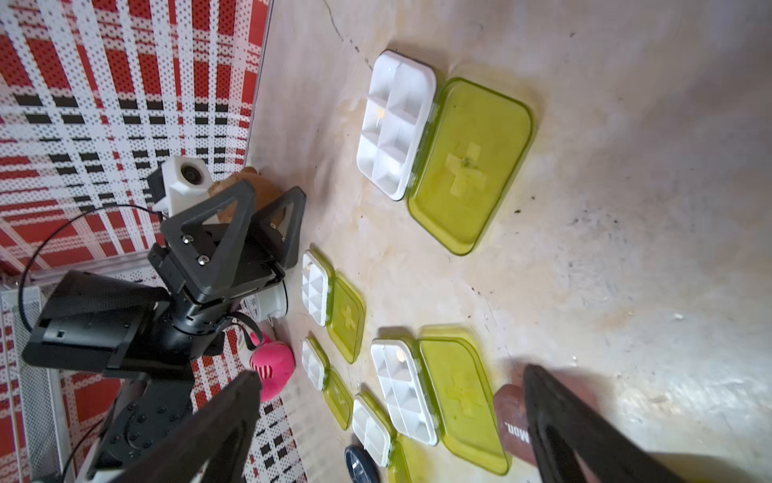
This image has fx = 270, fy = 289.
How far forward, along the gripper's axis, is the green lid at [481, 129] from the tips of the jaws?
123 mm.
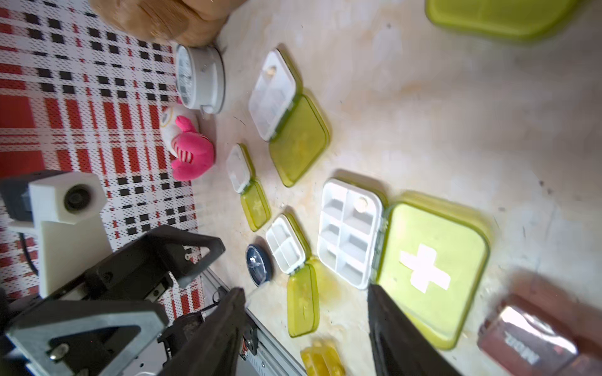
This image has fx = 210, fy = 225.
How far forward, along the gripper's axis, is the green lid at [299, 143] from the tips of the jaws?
193 mm.
